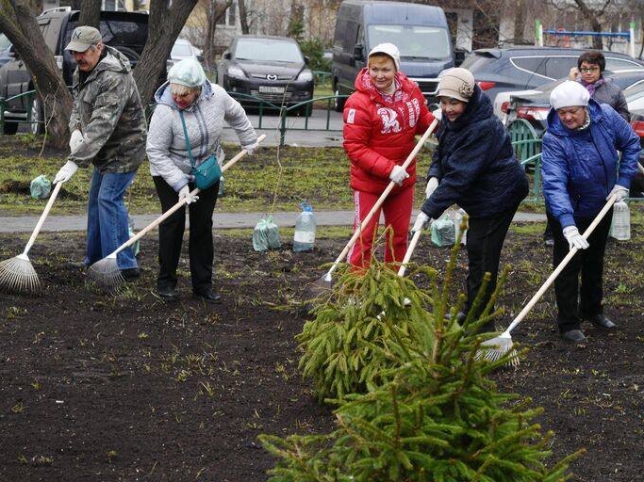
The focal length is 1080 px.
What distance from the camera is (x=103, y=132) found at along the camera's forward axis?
732cm

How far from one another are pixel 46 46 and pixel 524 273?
8593 millimetres

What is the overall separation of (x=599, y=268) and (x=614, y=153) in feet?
2.59

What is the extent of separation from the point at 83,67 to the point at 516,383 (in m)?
3.68

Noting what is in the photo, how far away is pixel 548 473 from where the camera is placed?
3.42 metres

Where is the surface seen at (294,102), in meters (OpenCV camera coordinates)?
(-0.59, -3.01, 23.27)

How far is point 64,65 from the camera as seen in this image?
54.7 feet

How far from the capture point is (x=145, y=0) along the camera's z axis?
141 feet

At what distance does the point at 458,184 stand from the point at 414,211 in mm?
5463

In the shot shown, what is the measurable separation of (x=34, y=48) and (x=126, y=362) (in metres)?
9.41

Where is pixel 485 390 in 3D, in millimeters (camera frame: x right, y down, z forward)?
(485, 444, 3191)

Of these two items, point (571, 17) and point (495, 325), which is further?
point (571, 17)

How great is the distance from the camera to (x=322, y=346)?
200 inches

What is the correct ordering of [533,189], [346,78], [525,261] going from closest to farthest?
[525,261] < [533,189] < [346,78]

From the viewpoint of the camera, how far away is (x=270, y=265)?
8583 millimetres

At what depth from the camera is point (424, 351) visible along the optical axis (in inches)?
126

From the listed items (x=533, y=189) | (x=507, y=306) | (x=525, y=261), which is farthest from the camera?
(x=533, y=189)

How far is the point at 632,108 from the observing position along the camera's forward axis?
1299cm

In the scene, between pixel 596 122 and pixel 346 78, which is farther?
pixel 346 78

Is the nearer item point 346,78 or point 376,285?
point 376,285

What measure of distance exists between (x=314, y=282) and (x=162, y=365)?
5.47ft

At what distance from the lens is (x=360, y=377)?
486cm

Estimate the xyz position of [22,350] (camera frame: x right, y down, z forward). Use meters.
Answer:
(-1.69, 0.62, 6.08)
